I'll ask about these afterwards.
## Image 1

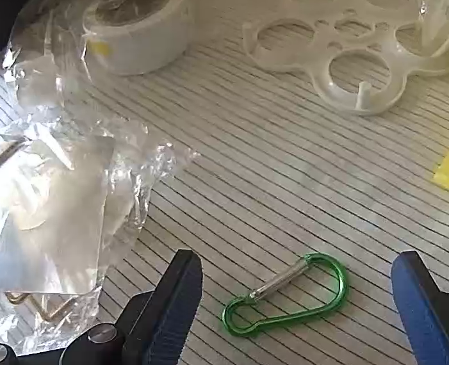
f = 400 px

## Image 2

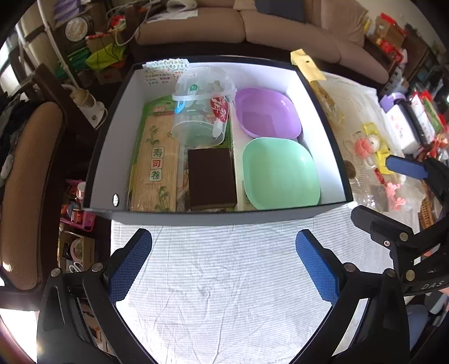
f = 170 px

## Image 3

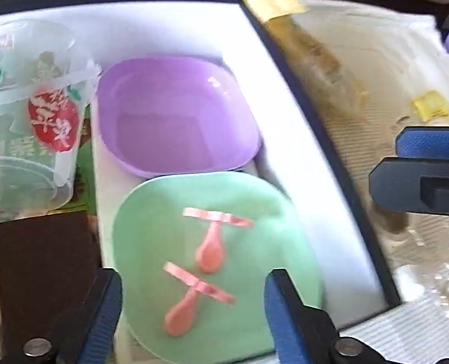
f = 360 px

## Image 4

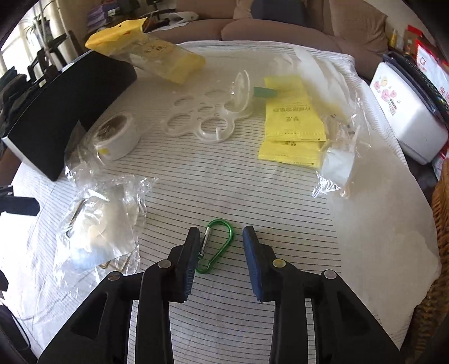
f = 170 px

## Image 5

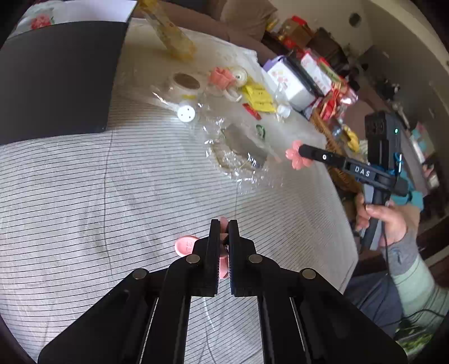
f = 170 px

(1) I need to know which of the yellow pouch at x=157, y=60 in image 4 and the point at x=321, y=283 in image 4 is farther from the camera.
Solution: The yellow pouch at x=157, y=60 in image 4.
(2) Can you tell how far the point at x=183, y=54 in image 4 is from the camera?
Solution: 22.0 cm.
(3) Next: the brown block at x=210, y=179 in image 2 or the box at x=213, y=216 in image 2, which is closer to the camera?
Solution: The box.
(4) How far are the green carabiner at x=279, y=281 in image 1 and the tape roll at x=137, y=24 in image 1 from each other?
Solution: 13.5 cm.
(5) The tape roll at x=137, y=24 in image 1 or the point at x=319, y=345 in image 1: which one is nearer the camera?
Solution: The point at x=319, y=345 in image 1.
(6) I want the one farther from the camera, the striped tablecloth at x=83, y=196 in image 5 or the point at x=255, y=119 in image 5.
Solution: The point at x=255, y=119 in image 5.
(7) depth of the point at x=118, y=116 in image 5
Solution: 16.7 cm.
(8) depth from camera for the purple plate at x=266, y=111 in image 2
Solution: 31.2 cm.
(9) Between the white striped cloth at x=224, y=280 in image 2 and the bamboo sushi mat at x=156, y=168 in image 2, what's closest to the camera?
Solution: The white striped cloth.
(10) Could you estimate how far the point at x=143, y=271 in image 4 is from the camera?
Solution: 11.6 cm.
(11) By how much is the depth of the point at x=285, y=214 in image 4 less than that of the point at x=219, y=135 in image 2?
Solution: 13.2 cm.
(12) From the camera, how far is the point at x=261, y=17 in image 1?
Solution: 20.7 cm.
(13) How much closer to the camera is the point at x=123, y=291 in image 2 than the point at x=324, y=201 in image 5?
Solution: 28.5 cm.
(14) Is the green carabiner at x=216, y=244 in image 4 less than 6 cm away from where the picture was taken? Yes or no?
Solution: No.
